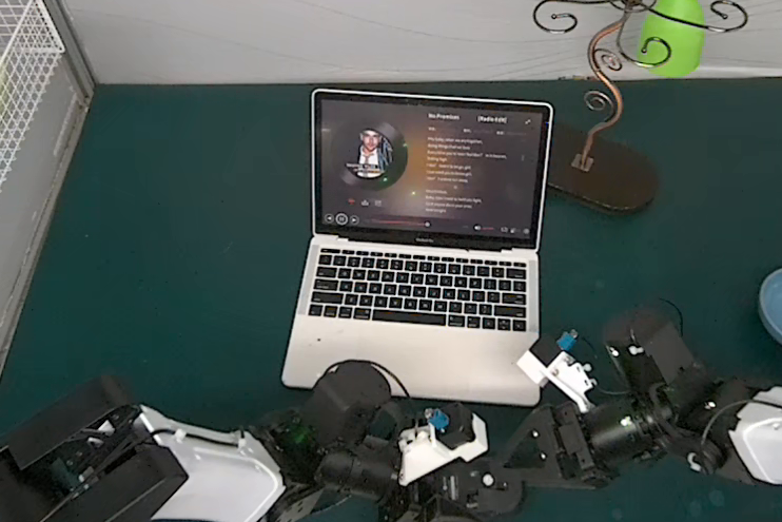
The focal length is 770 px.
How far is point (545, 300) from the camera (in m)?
0.99
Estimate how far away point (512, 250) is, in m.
1.03
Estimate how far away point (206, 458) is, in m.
0.54
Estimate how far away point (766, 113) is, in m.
1.22
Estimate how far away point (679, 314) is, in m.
0.76
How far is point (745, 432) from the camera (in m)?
0.62
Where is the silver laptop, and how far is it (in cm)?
(428, 239), 103.4 cm
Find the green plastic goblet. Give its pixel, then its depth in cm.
(675, 24), 86.2 cm
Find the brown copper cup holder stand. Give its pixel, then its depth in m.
(590, 165), 1.116 m
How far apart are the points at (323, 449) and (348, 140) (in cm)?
41.4
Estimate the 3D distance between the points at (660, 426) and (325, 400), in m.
0.30
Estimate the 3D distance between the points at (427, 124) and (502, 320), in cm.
26.2
